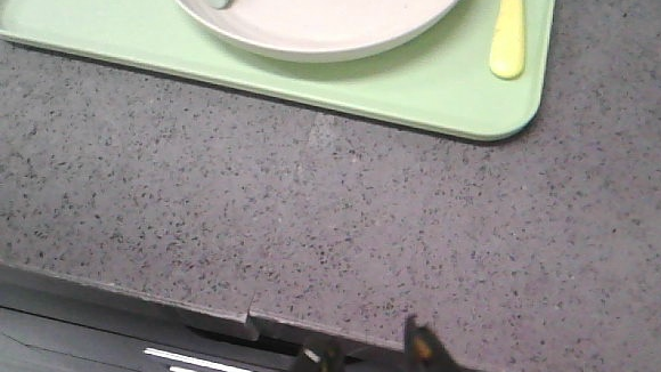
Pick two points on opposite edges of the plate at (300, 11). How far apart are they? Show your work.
Physical size ≈ 16.3 cm
Edges: (186, 11), (447, 11)
Size in the image = 447 − 186 = 261 px
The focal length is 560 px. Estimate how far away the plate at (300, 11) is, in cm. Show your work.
Distance = focal length × physical size ÷ size in the image = 560 × 16.3 ÷ 261 = 35.0 cm
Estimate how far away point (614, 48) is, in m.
0.38
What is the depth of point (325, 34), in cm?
37.8
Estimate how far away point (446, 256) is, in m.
0.31
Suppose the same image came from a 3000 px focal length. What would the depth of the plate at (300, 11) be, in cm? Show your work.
Distance = focal length × physical size ÷ size in the image = 3000 × 16.3 ÷ 261 = 187.4 cm
